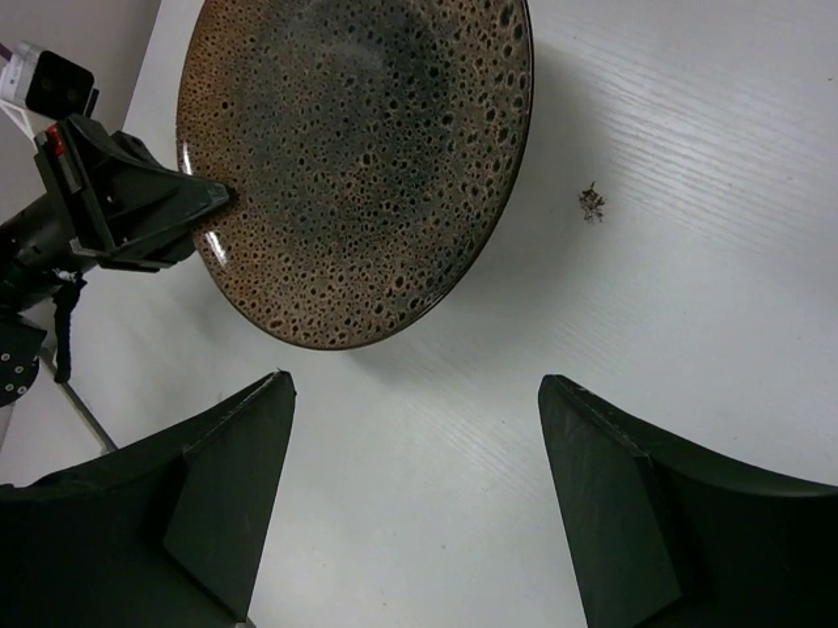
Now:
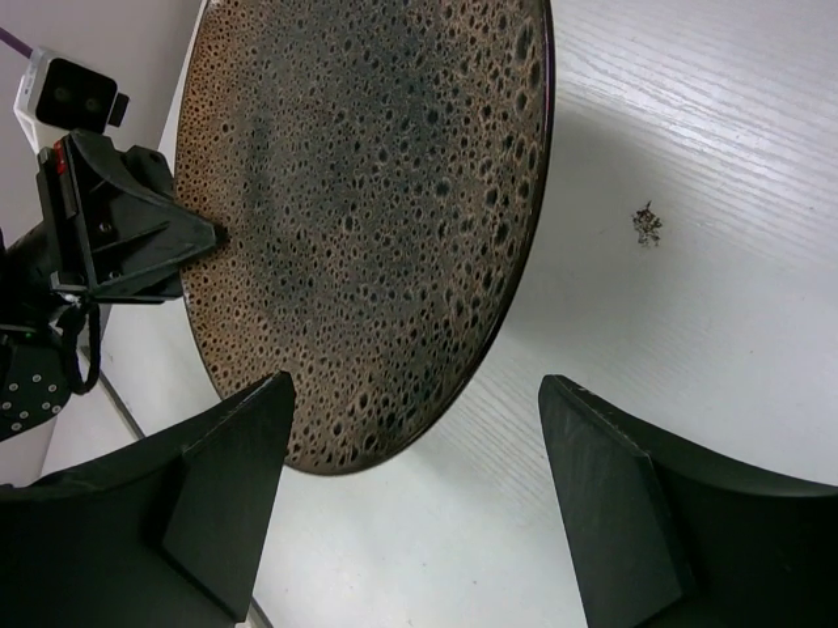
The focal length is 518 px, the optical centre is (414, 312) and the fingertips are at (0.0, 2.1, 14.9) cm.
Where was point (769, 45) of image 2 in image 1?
[689, 42]
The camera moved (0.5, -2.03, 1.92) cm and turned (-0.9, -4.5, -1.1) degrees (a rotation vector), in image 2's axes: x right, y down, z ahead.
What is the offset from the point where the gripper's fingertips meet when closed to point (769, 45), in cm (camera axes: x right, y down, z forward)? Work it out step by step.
In image 1: (689, 42)
Lens distortion: small, but there's too little parallax to triangulate reliably
Estimated depth ≈ 24.0 cm
Right of the camera ≈ 16.7 cm
Down from the camera ≈ -12.6 cm
From the fingertips = (right, down, depth) - fingertips = (16.7, -12.6, 24.0) - (0.0, 2.1, 14.9) = (16.7, -14.7, 9.1) cm
Would closing now pinch that exact spot? no
